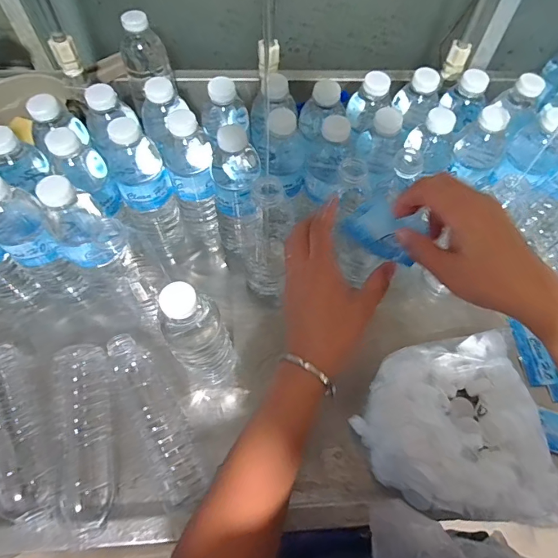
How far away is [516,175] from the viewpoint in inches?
20.70

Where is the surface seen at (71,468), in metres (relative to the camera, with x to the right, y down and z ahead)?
(-0.228, 0.209, 0.467)

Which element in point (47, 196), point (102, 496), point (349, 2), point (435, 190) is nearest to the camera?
point (435, 190)

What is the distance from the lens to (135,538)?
443 mm

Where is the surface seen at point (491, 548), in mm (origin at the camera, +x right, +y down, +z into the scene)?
(176, 223, 341)

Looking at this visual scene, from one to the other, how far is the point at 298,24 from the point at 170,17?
0.663 ft

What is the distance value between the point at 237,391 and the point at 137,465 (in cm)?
14.0

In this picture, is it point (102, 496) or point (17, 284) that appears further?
point (17, 284)

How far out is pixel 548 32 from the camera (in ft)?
2.119

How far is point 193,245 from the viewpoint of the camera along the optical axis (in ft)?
2.037

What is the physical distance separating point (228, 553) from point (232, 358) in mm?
264

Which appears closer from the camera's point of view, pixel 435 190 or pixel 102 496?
pixel 435 190

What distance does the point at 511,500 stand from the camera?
16.66 inches

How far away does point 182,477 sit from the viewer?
0.429 metres

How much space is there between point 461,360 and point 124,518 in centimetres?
42.7

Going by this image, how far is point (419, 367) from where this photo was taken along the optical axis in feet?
1.639

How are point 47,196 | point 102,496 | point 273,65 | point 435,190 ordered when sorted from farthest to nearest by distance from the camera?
point 273,65 → point 102,496 → point 47,196 → point 435,190

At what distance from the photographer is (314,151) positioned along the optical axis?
0.511 m

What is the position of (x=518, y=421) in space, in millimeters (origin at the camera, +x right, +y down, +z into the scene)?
(267, 159, 457)

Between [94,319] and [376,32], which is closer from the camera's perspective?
[94,319]

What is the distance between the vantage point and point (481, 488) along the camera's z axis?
1.403 feet

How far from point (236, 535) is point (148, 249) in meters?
0.399

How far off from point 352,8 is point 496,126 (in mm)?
330
